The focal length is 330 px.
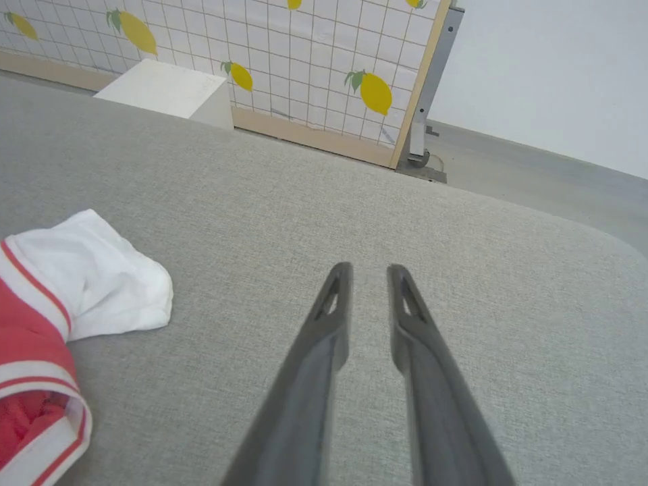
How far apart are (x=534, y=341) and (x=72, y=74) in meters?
1.23

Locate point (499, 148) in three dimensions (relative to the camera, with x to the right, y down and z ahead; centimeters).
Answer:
(56.9, -30.6, 102.2)

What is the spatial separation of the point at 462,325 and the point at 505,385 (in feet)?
0.17

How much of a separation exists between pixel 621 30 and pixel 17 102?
1.07m

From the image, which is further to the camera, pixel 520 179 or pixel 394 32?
pixel 520 179

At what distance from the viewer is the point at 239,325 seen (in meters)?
0.23

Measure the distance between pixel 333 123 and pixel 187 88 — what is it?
0.35 meters

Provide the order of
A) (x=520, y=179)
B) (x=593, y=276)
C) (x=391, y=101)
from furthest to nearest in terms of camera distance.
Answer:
(x=520, y=179), (x=391, y=101), (x=593, y=276)

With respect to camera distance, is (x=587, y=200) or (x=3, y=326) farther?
(x=587, y=200)

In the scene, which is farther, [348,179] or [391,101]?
[391,101]

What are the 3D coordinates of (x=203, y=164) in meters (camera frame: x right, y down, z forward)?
(-0.116, -0.077, 0.336)

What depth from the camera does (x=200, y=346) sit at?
0.23 m

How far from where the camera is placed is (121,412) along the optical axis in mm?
200

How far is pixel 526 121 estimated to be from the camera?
0.86 meters

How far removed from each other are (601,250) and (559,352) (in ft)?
0.55

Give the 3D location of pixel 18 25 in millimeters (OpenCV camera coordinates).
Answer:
(-777, -554, 867)

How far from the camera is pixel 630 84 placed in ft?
2.33

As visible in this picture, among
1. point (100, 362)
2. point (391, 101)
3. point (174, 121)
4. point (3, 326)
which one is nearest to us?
point (3, 326)

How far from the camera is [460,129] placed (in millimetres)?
935

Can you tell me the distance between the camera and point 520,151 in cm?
104.3

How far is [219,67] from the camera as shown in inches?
32.33

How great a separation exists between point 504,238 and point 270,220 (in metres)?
0.23

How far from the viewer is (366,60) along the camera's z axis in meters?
0.71
